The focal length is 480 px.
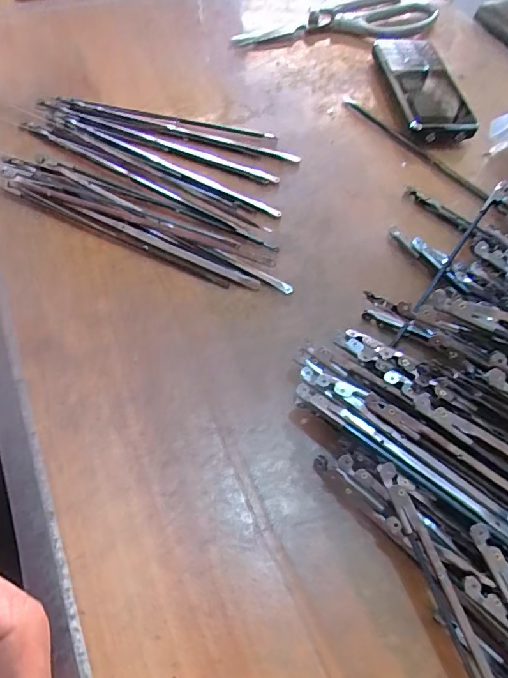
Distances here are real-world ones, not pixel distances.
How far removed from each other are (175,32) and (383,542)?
17.03 inches

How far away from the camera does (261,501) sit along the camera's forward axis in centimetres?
21.8

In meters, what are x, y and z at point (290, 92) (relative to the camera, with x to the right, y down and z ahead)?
(0.029, -0.197, 0.386)

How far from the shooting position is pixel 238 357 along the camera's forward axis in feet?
0.840

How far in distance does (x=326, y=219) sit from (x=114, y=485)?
0.205m

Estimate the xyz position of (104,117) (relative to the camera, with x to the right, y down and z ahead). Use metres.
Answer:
(-0.107, -0.159, 0.346)

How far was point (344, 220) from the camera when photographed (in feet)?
1.034

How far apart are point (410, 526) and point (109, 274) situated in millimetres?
207

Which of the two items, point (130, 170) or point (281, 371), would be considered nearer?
point (281, 371)

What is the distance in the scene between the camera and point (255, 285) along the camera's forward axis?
0.919 ft

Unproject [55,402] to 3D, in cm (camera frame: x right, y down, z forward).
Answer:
(-9.8, 3.1, 23.7)

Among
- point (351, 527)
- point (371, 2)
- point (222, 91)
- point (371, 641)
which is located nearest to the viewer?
point (371, 641)

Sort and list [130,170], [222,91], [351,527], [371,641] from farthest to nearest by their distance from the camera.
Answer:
[222,91] > [130,170] > [351,527] > [371,641]

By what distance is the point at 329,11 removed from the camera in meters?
0.444

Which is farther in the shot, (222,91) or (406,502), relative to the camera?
(222,91)

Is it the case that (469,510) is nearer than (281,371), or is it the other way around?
(469,510)

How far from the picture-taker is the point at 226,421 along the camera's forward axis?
0.238 m

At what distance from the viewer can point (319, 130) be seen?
1.194 ft

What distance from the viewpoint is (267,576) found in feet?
0.662

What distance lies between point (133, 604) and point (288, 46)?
444mm

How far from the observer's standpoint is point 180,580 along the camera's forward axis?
0.657 feet

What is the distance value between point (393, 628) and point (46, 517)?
152mm

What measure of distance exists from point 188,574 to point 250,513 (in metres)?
0.035
